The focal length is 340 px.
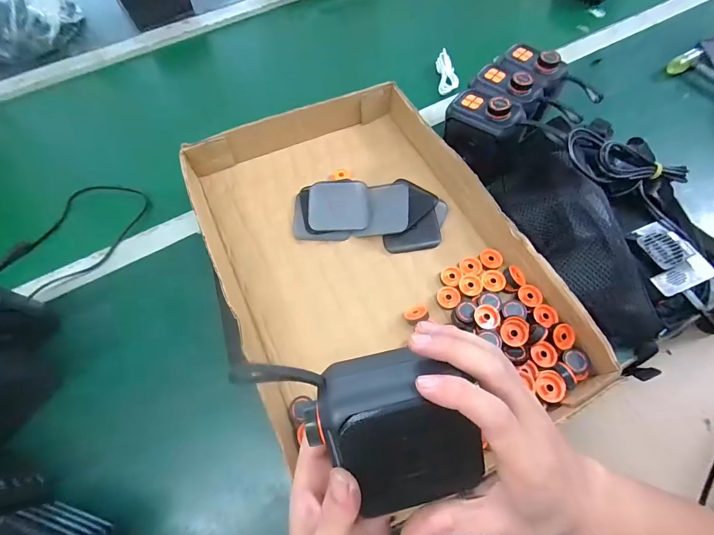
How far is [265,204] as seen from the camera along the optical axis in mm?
461

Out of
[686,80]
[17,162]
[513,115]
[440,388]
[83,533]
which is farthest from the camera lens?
[17,162]

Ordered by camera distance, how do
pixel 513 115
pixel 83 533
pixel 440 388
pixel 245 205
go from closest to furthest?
pixel 440 388
pixel 83 533
pixel 513 115
pixel 245 205

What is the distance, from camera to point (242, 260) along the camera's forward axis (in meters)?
0.423

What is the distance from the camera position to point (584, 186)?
1.232 ft

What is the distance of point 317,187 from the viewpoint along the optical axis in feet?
1.490

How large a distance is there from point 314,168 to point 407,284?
222 millimetres

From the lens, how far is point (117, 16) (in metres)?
0.743

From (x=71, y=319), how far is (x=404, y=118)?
51.2 cm

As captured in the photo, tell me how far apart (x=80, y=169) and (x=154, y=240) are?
2.073 feet

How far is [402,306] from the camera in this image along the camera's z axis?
1.330ft

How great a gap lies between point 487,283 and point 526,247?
0.184 ft

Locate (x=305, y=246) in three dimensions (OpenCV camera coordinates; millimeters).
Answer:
(-65, -27, 435)

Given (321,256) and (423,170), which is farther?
(423,170)

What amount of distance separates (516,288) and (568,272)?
66 millimetres

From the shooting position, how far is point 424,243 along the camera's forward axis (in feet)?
1.415

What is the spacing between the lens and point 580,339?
1.147 ft

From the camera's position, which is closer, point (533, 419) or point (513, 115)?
point (533, 419)

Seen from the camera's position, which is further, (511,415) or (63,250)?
(63,250)

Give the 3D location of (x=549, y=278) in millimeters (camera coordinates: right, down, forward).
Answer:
(202, 12, 363)

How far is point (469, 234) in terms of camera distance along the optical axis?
437mm

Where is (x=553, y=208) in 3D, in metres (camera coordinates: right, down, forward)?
(0.223, -0.067, 0.392)

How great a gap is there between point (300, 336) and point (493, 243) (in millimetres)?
257
